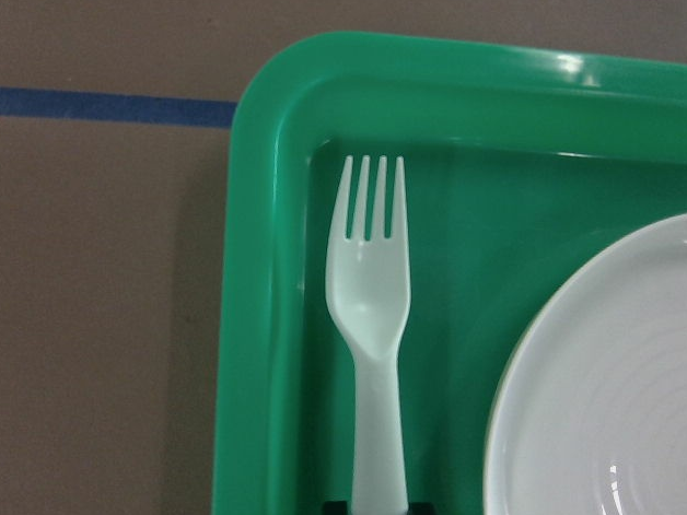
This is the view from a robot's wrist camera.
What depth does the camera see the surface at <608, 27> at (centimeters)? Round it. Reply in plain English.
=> It's roughly 20 centimetres from the lens.
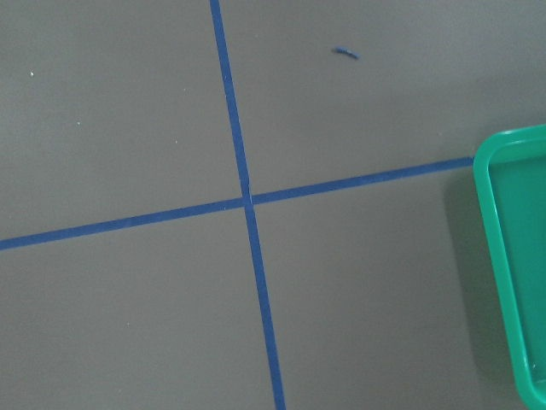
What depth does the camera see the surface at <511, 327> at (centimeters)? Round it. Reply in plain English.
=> It's roughly 35 centimetres from the lens.
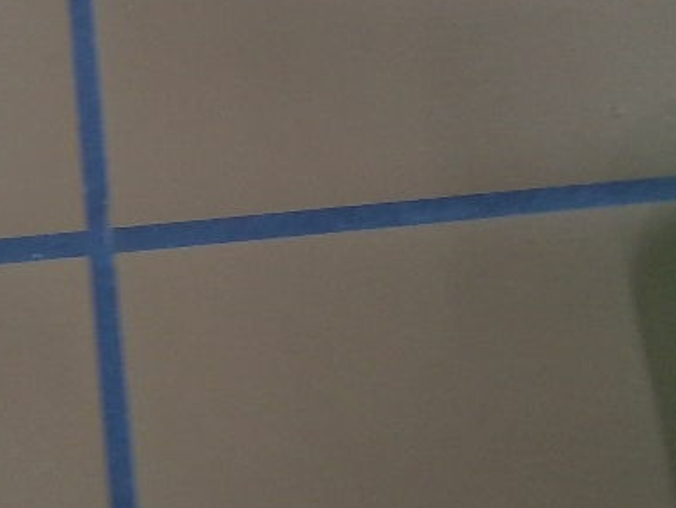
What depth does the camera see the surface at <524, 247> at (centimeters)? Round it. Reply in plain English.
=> It's roughly 34 centimetres from the lens.
